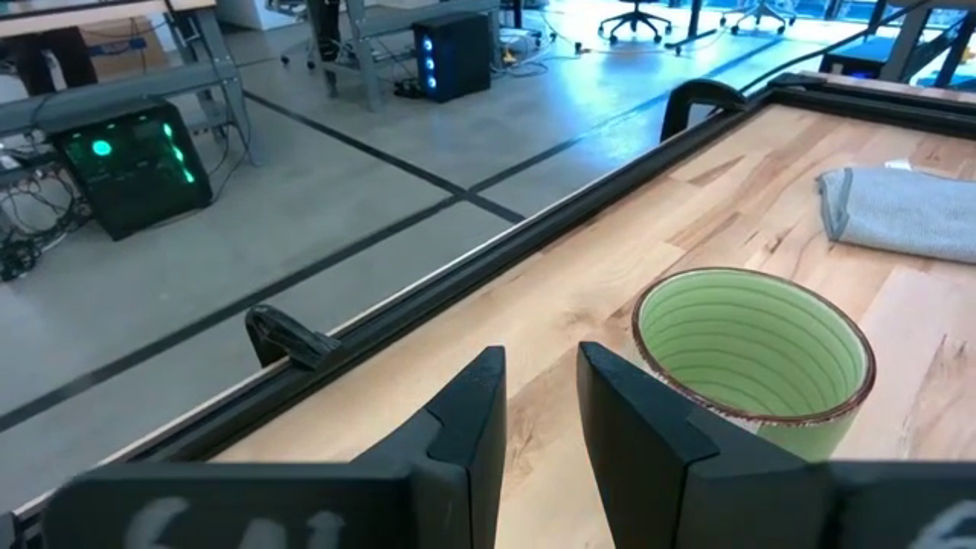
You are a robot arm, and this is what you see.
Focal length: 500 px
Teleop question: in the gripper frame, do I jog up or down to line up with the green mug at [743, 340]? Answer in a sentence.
In the end effector's frame, the vertical direction toward the green mug at [743, 340] is down.
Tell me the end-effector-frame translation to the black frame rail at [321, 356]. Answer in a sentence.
The gripper should go 121 mm left, 98 mm down and 182 mm forward.
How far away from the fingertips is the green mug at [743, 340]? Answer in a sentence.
The green mug at [743, 340] is 165 mm away.
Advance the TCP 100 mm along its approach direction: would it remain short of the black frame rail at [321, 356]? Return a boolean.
True
